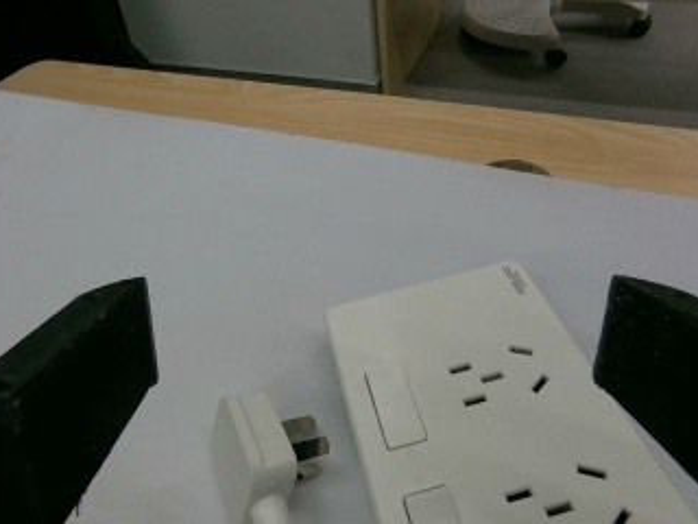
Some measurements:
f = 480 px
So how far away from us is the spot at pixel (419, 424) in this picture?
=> about 15.7 cm
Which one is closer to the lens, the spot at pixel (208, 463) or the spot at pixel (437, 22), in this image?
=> the spot at pixel (208, 463)
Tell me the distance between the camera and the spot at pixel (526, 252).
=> about 23.6 cm
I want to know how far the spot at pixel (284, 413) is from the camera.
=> about 19.1 cm
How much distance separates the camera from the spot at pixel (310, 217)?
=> about 26.9 cm
